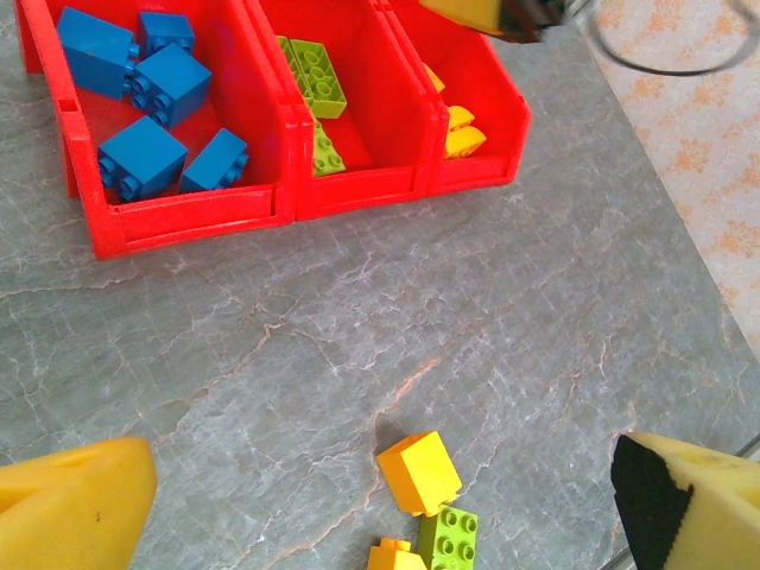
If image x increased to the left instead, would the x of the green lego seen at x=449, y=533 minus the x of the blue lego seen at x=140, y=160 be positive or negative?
negative
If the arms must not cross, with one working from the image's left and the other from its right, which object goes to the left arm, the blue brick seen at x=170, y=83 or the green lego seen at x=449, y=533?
the blue brick
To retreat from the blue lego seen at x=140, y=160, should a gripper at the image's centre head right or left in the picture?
right
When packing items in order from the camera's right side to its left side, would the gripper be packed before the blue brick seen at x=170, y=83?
yes
